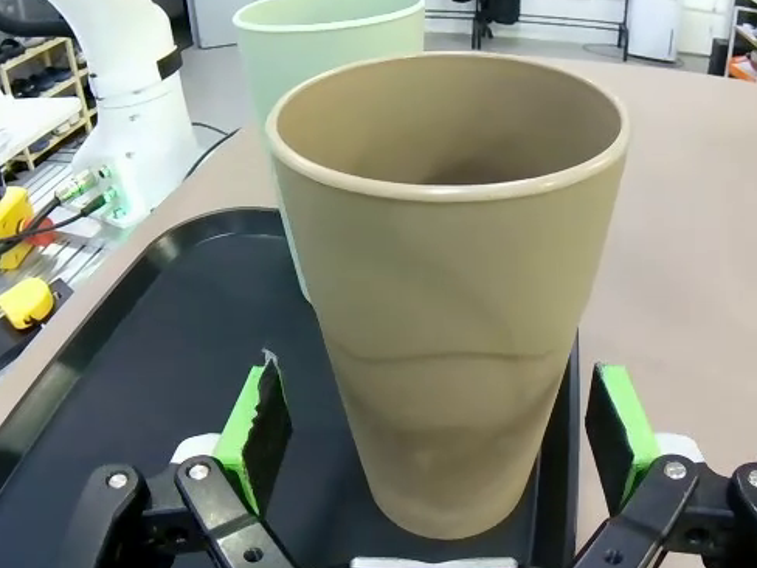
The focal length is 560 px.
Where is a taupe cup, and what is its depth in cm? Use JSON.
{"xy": [445, 295], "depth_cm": 10.8}
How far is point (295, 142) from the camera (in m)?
0.137
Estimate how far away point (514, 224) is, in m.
0.099
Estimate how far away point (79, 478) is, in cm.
20.3
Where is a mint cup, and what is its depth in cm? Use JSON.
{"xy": [331, 33], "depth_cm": 20.1}
